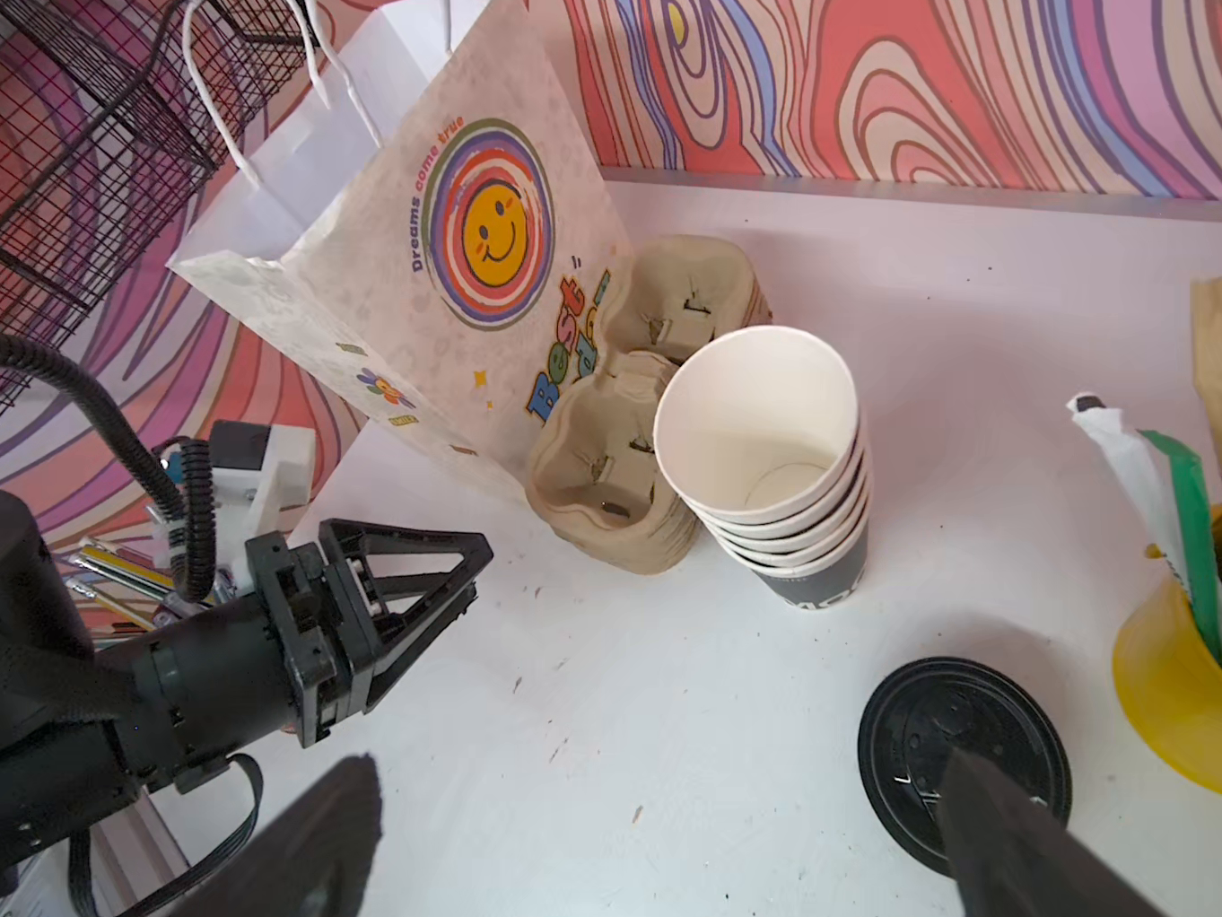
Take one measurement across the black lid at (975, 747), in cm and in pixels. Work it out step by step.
Physical size ~ 9.2 cm
Endpoints: (868, 796), (1045, 716)
Size in the image = sqrt((1045 - 868)**2 + (796 - 716)**2) = 194 px
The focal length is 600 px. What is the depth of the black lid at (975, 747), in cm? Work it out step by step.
Depth = focal length * physical size / size in the image = 600 * 9.2 / 194 = 28.5 cm
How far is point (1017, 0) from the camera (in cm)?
40.9
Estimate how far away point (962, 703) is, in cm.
30.7
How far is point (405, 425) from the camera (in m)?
0.442
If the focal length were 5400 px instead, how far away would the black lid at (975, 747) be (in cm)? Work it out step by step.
Depth = focal length * physical size / size in the image = 5400 * 9.2 / 194 = 256.1 cm
